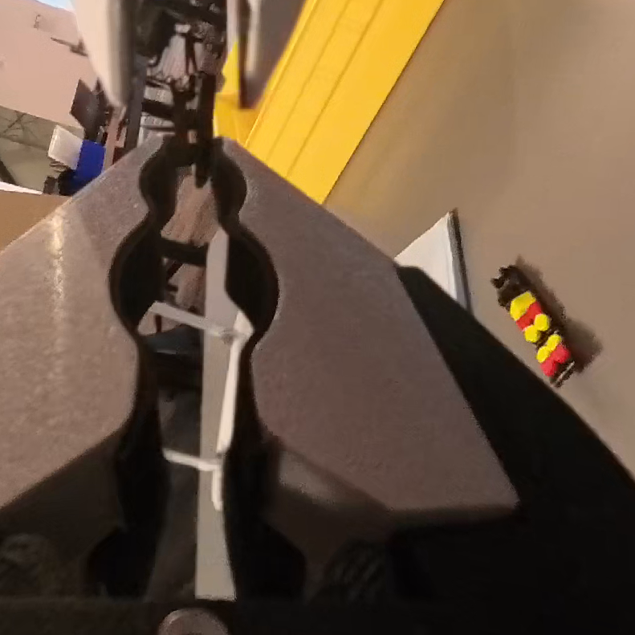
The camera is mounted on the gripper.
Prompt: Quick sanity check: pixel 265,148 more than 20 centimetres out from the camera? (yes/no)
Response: yes

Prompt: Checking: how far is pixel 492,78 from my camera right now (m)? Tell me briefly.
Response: The estimated depth of pixel 492,78 from the camera is 0.440 metres.

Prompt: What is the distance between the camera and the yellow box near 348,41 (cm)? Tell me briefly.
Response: Relative to the camera, the yellow box near 348,41 sits at a depth of 50.9 centimetres.

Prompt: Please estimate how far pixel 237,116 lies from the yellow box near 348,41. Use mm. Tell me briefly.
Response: A straight line from pixel 237,116 to the yellow box near 348,41 would be 216 millimetres long.

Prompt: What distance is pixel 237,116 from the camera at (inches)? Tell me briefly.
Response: Seen from the camera, pixel 237,116 lies at a depth of 27.3 inches.

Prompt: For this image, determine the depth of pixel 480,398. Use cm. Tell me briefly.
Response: Pixel 480,398 is at a depth of 8.3 centimetres.

